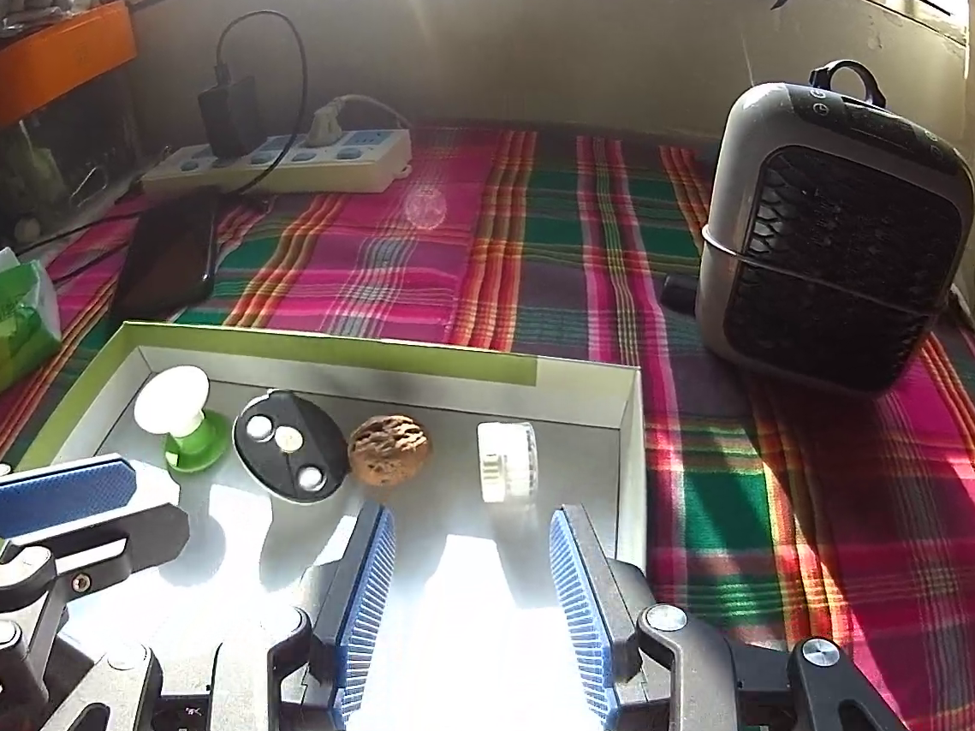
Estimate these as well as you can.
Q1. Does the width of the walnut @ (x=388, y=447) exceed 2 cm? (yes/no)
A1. Yes

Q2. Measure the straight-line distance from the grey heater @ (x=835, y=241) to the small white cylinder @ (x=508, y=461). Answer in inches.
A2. The estimated distance from the small white cylinder @ (x=508, y=461) to the grey heater @ (x=835, y=241) is 6.1 in.

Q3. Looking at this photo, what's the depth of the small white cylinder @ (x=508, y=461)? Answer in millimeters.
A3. The camera sees the small white cylinder @ (x=508, y=461) at a depth of 174 mm.

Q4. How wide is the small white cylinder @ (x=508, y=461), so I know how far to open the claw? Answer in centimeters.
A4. The breadth of the small white cylinder @ (x=508, y=461) is about 2.0 cm.

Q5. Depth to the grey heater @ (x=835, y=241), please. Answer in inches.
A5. The grey heater @ (x=835, y=241) sits 6.5 in from the camera.

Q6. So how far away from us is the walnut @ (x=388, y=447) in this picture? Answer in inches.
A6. The range from the camera to the walnut @ (x=388, y=447) is 7.1 in.

